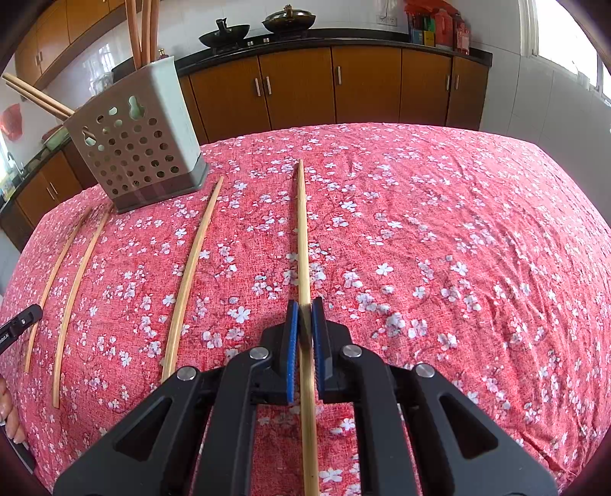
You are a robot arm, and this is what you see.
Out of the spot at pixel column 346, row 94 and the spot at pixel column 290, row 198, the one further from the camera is the spot at pixel column 346, row 94.
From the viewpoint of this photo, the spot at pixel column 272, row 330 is 10 cm away.
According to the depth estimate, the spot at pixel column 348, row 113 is 118 cm from the camera.
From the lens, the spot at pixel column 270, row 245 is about 16 cm away.
